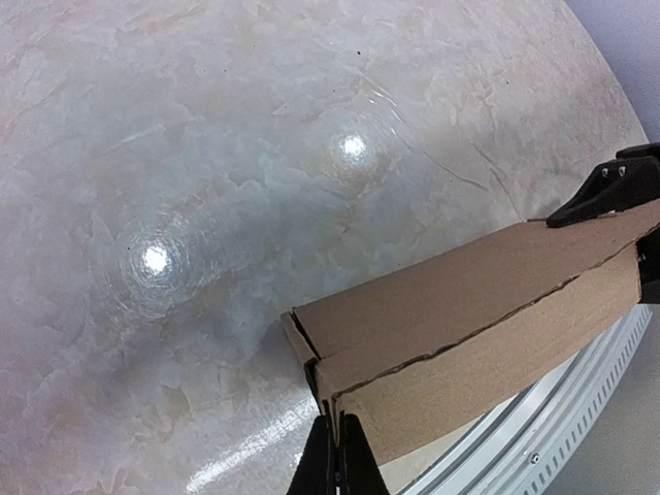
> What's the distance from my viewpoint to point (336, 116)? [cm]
24.1 centimetres, roughly.
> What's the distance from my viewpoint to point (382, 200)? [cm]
24.1 centimetres, roughly.
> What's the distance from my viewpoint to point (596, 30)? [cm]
42.1 centimetres, roughly.
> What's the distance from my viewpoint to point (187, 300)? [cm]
19.3 centimetres, roughly.
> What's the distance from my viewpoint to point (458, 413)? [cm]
12.1 centimetres, roughly.
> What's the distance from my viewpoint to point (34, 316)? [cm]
16.1 centimetres, roughly.
